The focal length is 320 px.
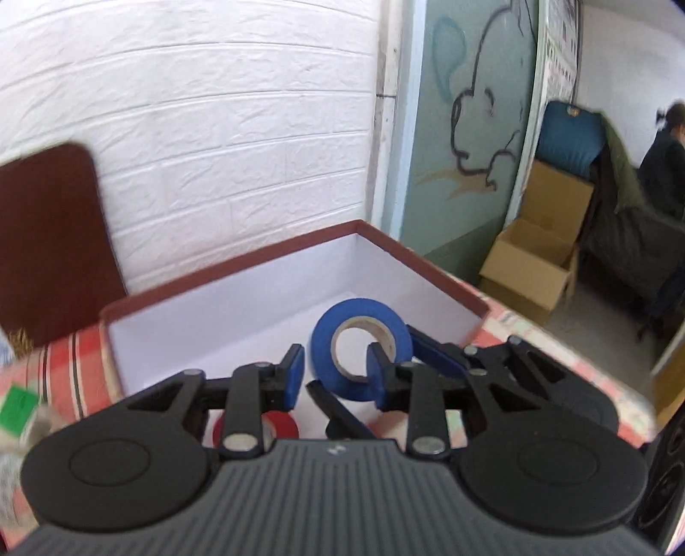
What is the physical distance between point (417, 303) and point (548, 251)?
1244mm

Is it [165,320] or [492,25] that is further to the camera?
[492,25]

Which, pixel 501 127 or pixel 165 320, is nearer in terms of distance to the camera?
pixel 165 320

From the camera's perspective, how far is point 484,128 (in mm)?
814

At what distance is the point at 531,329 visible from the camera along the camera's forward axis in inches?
14.42

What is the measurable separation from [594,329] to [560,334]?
267mm

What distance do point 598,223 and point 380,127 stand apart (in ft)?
3.85

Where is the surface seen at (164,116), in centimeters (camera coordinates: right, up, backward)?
(-20.8, 19.8, -31.7)

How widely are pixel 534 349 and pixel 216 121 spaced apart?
1.396ft

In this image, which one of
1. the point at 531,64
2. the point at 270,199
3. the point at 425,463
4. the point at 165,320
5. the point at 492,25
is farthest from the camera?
the point at 531,64

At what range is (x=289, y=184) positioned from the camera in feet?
1.64

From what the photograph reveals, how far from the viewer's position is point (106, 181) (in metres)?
0.30

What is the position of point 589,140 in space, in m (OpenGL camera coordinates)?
(1.056, 0.561, -0.905)

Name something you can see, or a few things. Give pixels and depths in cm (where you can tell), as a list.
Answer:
- red checked cloth (73,368): 26.5 cm
- maroon board (47,239)
- red tape roll (281,426): 24.1 cm
- seated person (664,158)

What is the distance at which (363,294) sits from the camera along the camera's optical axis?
0.38m

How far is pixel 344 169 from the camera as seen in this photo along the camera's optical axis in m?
0.56

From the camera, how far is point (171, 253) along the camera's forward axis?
412 millimetres

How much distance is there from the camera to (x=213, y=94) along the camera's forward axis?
34.6 cm
